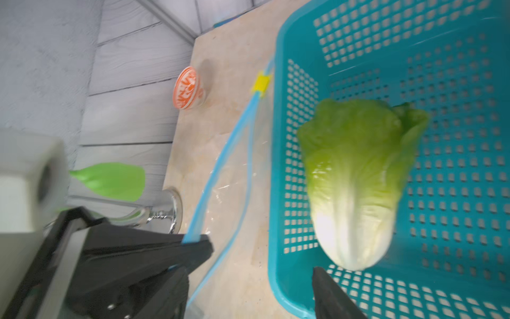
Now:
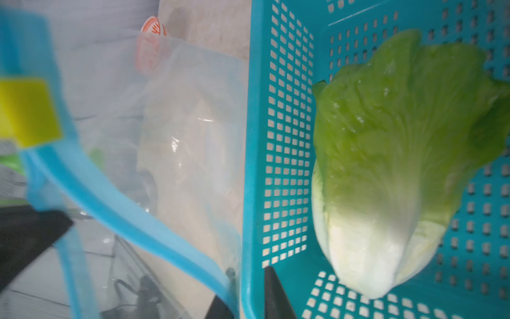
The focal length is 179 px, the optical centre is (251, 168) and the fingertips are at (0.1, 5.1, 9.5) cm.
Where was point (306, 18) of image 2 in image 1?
[312, 71]
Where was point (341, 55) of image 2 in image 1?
[339, 96]
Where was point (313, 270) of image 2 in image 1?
[324, 261]
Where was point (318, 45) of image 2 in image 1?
[322, 88]
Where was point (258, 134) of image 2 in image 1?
[280, 152]
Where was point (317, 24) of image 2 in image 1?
[321, 74]
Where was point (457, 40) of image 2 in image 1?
[419, 88]
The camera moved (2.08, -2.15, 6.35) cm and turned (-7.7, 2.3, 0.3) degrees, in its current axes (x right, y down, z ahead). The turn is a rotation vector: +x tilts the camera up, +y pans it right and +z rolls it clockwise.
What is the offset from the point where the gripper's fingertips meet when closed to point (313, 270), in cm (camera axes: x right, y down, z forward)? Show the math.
Match in image 1: (324, 261)
Lens distortion: small
Without the rotation = (324, 261) rotated by (7.7, -2.3, -0.3) degrees = (312, 231)
Disparity in y = 231 - 270 = -39 px
Pixels from centre = 231 - 168 = 63 px
Depth = (focal length · move down - pixels from centre · move ahead) / disparity = (179 · (-2.15) - 63 · 6.35) / (-39) = (-384.85 - 400.05) / (-39) = -784.9 / (-39) = 20.1 cm
Right of the camera ≈ 7.0 cm
Down from the camera ≈ 10.7 cm
From the fingertips = (right, down, depth) - fingertips = (7.0, 10.7, 20.1) - (0.1, 5.1, 9.5) = (6.9, 5.6, 10.6) cm
Would closing now pinch that exact spot? no
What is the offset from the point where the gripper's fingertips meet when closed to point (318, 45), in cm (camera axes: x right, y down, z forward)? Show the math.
Match in image 1: (322, 88)
Lens distortion: small, but non-square pixels can throw off triangulation
Estimated depth ≈ 21.9 cm
Right of the camera ≈ 8.3 cm
Down from the camera ≈ -14.1 cm
From the fingertips = (right, down, depth) - fingertips = (8.3, -14.1, 21.9) - (0.1, 5.1, 9.5) = (8.2, -19.2, 12.4) cm
Would closing now pinch that exact spot? no
